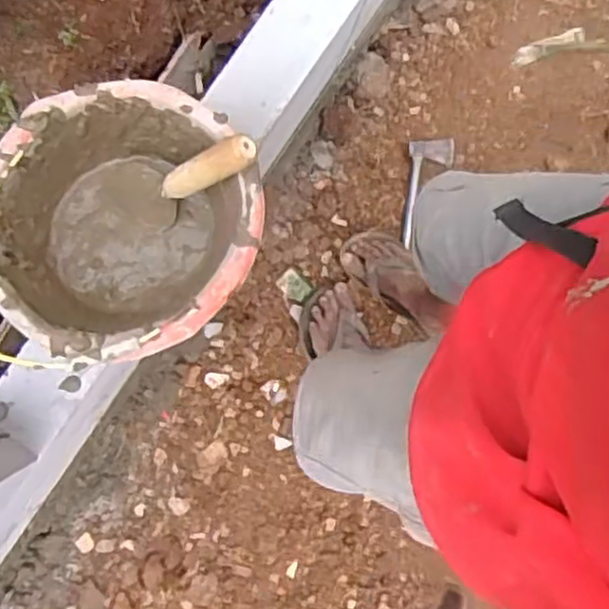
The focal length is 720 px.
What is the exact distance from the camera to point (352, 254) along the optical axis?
4.426 feet

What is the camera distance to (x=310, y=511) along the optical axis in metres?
1.394

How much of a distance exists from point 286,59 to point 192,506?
0.841 metres

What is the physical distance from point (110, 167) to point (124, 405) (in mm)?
609

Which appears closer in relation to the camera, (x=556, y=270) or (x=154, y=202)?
(x=556, y=270)

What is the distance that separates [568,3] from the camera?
147.0 cm

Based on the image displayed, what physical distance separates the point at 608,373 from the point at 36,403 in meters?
0.734

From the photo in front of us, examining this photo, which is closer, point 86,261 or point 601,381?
point 601,381

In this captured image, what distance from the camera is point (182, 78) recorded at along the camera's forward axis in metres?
1.367

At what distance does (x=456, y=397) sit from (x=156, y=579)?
99.8cm

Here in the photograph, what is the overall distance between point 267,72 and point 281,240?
49.3cm

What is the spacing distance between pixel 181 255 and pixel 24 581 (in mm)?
785

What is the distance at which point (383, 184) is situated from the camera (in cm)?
142.1

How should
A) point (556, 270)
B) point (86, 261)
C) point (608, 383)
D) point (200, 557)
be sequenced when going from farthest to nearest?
point (200, 557), point (86, 261), point (556, 270), point (608, 383)

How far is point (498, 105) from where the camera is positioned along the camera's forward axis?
4.681 feet

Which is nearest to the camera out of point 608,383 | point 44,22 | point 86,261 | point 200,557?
point 608,383

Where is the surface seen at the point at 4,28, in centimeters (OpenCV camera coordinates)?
(-50.9, -46.6, 113.7)

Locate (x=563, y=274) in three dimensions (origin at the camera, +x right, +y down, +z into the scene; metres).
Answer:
(0.164, -0.022, 0.472)

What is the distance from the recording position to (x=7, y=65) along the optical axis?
1.155 metres

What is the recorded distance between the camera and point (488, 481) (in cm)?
48.9

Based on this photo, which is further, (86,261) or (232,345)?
(232,345)

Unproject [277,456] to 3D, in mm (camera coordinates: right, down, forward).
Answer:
(-55, 276, 1392)

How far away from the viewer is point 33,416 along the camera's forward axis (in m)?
0.874
